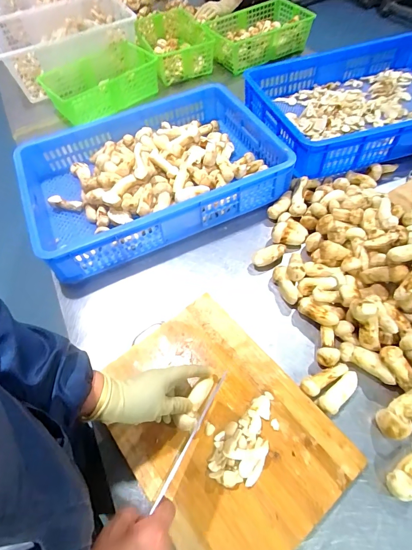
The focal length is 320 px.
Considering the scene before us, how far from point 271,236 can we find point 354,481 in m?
0.472

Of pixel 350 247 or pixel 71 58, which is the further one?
pixel 71 58

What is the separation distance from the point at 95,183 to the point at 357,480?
0.785m

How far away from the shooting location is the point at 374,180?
31.40 inches

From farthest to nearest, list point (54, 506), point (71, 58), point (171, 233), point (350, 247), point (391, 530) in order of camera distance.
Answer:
1. point (71, 58)
2. point (171, 233)
3. point (350, 247)
4. point (391, 530)
5. point (54, 506)

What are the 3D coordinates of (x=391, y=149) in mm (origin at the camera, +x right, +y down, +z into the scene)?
(480, -323, 819)

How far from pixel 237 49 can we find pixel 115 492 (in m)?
1.315

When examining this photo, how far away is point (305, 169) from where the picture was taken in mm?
786

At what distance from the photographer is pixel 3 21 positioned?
122.6 centimetres

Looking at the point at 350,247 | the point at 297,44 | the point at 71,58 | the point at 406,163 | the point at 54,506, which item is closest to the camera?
the point at 54,506

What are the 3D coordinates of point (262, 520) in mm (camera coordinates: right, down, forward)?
(78, 338, 437)

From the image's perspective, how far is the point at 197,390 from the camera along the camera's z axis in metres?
0.504

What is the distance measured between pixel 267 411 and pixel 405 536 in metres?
0.232

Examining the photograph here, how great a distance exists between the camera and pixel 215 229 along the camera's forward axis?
765 mm

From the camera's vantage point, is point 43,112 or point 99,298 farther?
point 43,112

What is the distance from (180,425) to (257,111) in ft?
2.914

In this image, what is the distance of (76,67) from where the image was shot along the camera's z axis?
3.533 feet

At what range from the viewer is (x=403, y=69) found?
1089mm

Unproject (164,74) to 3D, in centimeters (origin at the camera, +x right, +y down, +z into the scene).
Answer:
(-15.3, -73.5, 116.2)

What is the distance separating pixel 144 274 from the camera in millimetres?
693

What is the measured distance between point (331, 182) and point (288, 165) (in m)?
0.126

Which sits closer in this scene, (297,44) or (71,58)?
(71,58)

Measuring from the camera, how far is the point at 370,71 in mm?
1111
